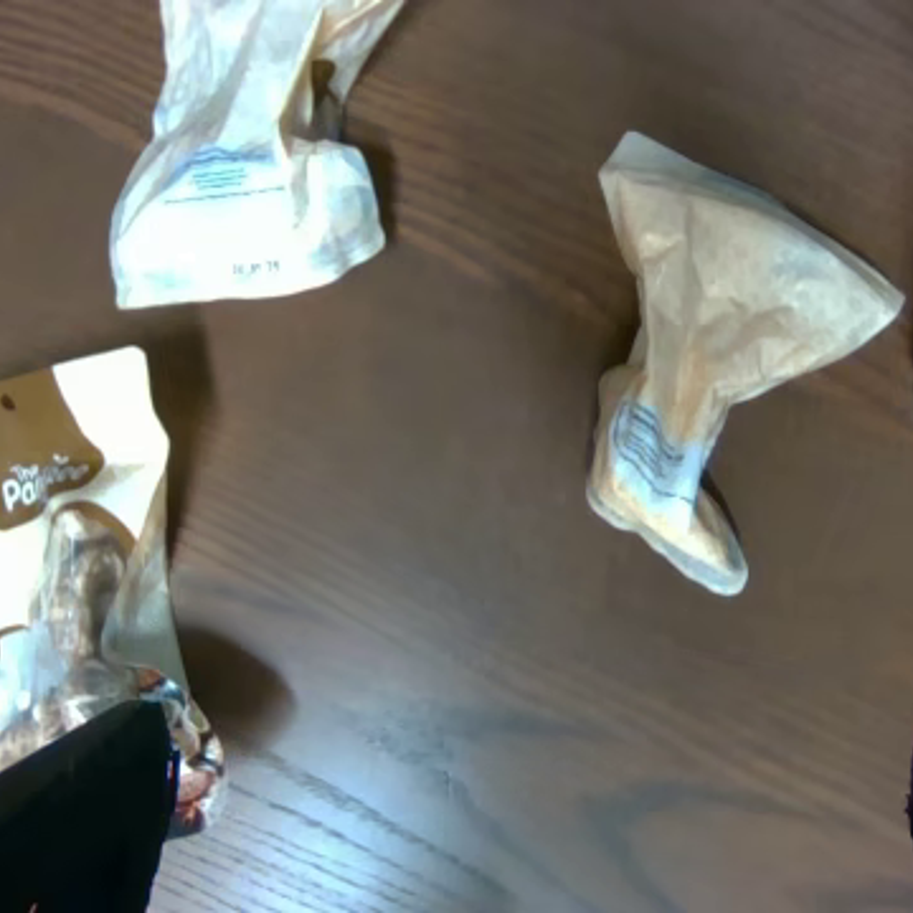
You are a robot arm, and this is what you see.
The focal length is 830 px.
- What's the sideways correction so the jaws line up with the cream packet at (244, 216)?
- 10.8 centimetres left.
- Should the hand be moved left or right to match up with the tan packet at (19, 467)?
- Left.
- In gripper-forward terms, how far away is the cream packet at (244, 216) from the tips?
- Roughly 30.0 centimetres.
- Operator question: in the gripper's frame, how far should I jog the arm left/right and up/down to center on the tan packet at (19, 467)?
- 21.7 centimetres left, then 9.8 centimetres down.
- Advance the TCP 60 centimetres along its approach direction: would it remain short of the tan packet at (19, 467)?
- No.
